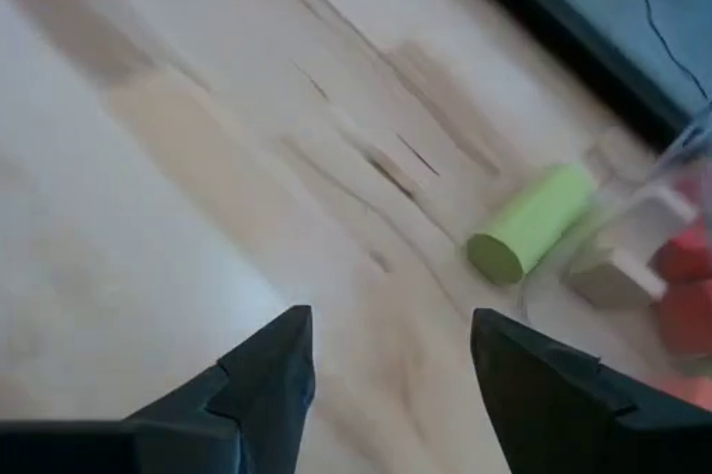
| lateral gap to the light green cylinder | Right: 2 in. |
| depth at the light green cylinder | 8 in. |
